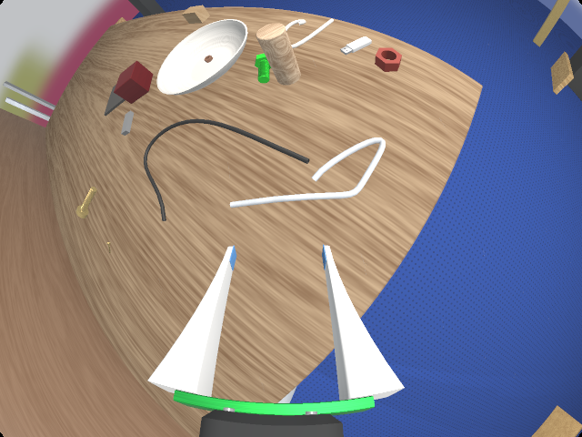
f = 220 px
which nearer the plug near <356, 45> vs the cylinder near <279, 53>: the cylinder
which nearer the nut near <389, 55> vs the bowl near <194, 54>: the nut
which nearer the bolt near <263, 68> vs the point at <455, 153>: the point at <455, 153>
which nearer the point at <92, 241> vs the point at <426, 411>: the point at <92, 241>
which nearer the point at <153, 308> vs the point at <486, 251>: the point at <153, 308>
